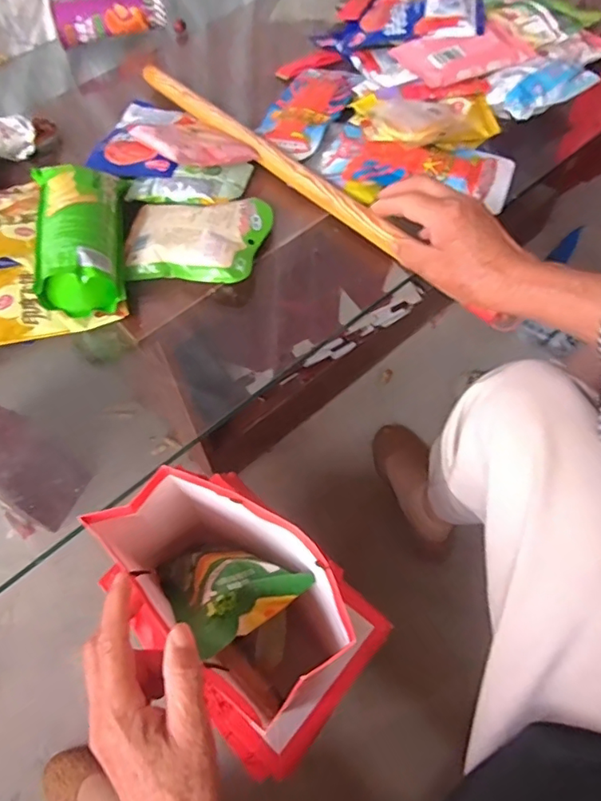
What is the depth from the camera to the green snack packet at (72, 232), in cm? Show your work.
Edges: (76, 165), (80, 318)
Actual size across the line of sight ≈ 15.8 cm
Apparent size = √((80 − 76)² + (318 − 165)²) = 153 px
Focal length ≈ 520 px
Distance from the camera = focal length × actual size ÷ apparent size = 520 × 15.8 ÷ 153 = 53.7 cm
